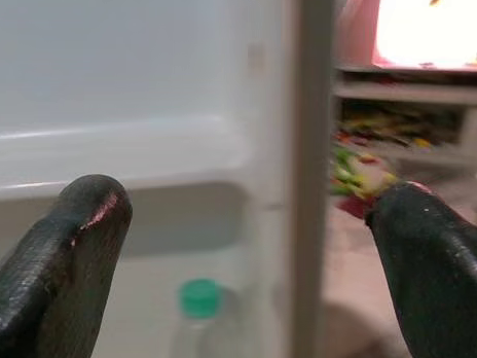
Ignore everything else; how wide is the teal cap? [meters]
0.028 metres
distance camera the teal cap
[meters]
0.278 metres
